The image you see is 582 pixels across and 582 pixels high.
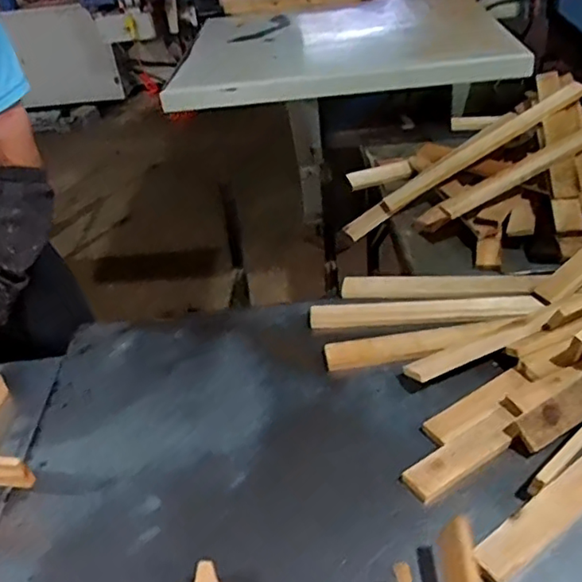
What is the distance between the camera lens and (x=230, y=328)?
3.798ft

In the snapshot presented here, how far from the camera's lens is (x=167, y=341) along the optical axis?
1.168m

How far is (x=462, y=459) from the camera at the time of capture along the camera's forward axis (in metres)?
0.829

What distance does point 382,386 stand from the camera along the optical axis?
38.84 inches

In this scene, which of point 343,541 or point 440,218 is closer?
point 343,541

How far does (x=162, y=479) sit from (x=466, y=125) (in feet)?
4.536

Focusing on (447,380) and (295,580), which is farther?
(447,380)

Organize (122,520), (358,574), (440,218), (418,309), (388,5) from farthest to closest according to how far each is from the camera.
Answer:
1. (388,5)
2. (440,218)
3. (418,309)
4. (122,520)
5. (358,574)

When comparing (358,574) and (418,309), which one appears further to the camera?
(418,309)

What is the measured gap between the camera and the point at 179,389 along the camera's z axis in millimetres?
1040

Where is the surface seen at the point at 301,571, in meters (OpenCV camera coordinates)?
(0.013, 0.349, 0.746)

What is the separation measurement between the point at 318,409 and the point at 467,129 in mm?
1157

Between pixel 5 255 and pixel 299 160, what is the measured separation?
6.711ft

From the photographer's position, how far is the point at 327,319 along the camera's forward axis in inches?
44.57

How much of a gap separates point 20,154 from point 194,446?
1.741ft

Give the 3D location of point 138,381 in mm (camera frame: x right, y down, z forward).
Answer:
(-269, 160, 1062)

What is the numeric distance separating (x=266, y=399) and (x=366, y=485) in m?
0.238

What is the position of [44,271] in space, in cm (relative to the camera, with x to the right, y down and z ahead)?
(-47.0, -3.7, 114.7)

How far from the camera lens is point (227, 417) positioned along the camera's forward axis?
97.2 cm

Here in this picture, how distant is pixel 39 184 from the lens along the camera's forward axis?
0.965m

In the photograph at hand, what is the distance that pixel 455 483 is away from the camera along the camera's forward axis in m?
0.798

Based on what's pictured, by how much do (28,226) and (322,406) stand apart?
55.1cm

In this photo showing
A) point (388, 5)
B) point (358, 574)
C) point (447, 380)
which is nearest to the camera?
point (358, 574)
